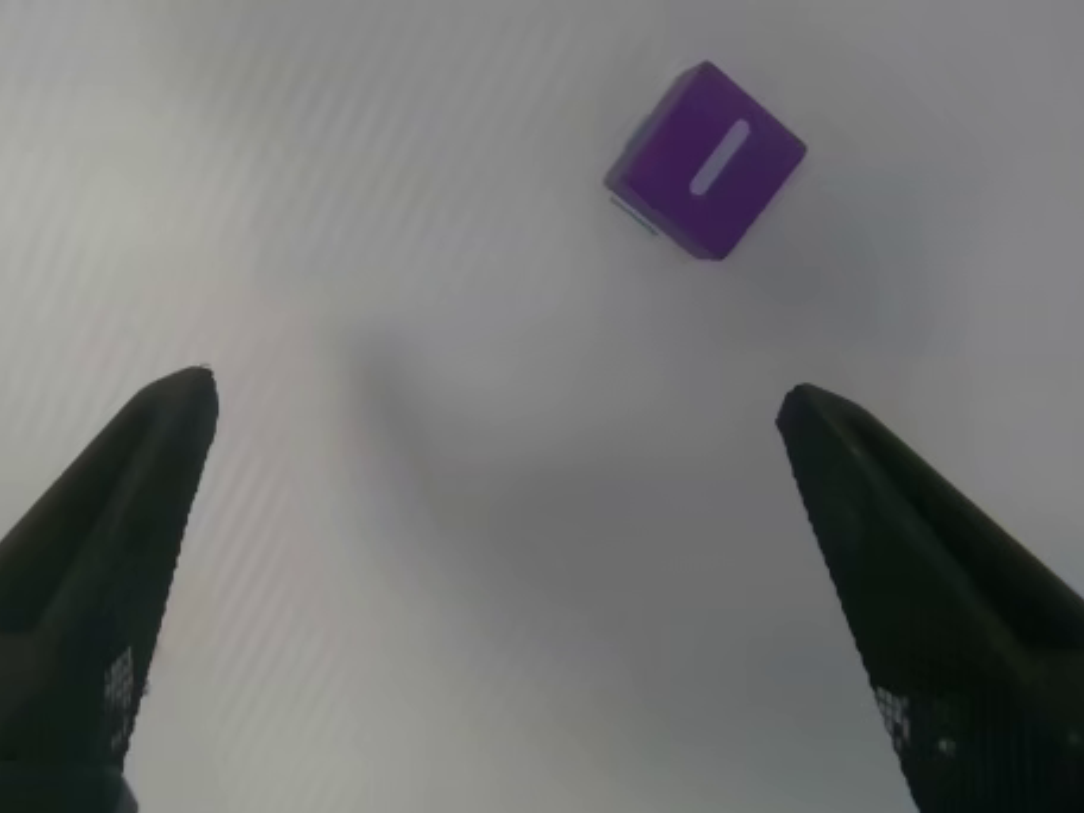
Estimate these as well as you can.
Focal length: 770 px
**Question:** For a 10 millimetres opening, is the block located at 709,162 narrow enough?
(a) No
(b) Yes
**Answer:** a

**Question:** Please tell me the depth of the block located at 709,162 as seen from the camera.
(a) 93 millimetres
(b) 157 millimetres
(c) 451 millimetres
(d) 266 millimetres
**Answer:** b

